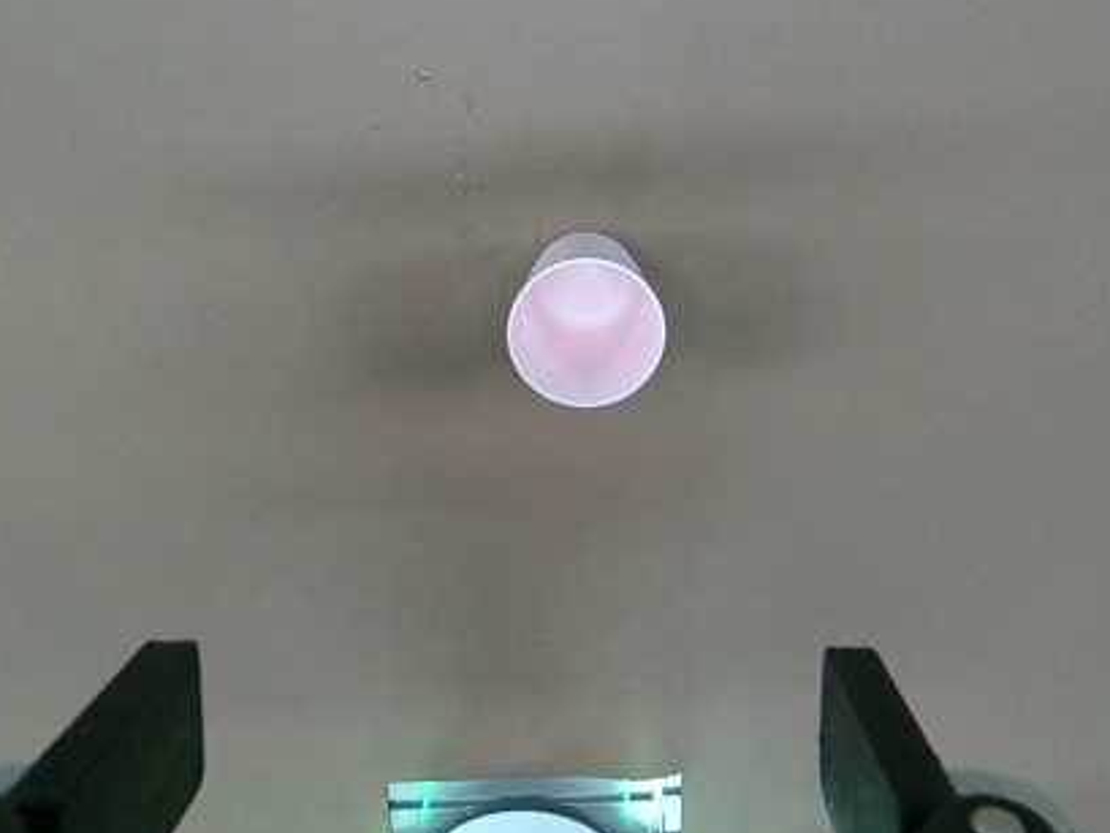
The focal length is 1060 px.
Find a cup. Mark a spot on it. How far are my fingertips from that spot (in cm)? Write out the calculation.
Where the fingertips would meet: at (517, 670), depth ~ 16.4 cm
Cup: at (590, 326), depth ~ 55.2 cm
Ahead = object depth - fingertip depth = 55.2 - 16.4 = 38.8 cm
Right of the fingertips ~ 1.4 cm
Down from the fingertips ~ -3.4 cm
Straight-line distance = sqrt(ahead**2 + right**2 + down**2) = sqrt(38.8**2 + 1.4**2 + (-3.4)**2) = 39.0 cm
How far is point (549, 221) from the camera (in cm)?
57.1
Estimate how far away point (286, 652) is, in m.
0.661
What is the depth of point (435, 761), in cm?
69.1
